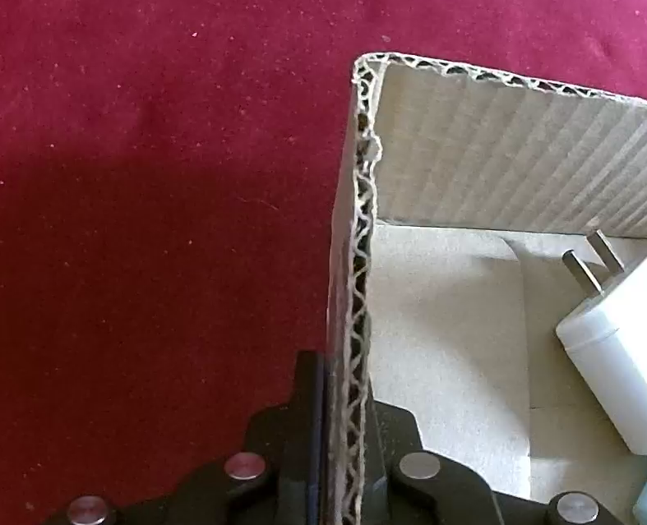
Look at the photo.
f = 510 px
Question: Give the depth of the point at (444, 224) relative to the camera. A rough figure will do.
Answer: 17 cm

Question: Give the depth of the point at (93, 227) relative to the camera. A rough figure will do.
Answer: 18 cm

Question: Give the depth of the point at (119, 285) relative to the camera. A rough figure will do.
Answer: 17 cm

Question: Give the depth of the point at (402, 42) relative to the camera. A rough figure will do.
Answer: 21 cm

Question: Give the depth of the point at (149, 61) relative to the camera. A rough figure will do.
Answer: 21 cm

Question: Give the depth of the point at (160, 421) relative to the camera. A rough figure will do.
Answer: 16 cm

